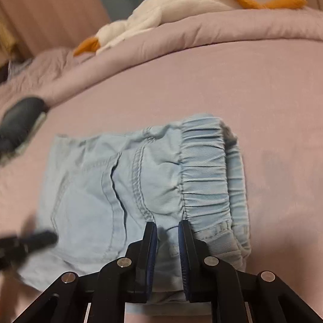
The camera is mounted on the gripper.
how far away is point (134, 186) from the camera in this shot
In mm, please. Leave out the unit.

139

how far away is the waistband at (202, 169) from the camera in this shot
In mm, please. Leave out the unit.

118

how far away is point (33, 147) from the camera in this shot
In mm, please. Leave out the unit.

392

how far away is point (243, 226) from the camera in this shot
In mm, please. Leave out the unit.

107

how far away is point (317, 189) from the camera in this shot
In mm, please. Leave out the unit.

98

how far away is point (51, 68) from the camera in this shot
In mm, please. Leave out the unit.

858

